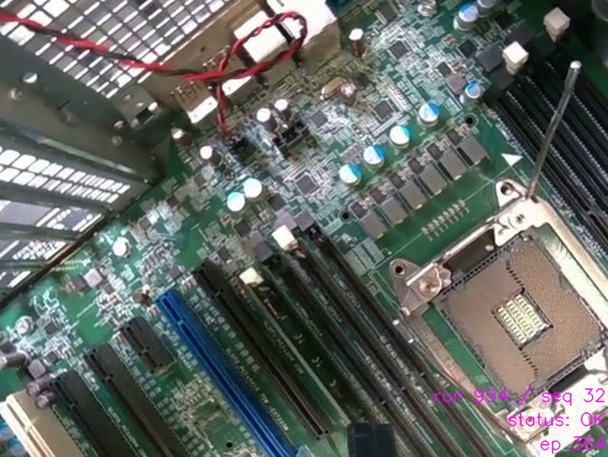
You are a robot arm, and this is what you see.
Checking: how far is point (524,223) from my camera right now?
192 mm
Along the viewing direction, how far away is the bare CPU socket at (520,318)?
193 mm
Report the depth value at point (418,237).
201 mm
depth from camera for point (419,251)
201 mm
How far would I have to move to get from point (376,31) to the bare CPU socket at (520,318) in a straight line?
138 mm
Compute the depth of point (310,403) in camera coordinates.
198 mm
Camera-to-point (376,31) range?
209 mm
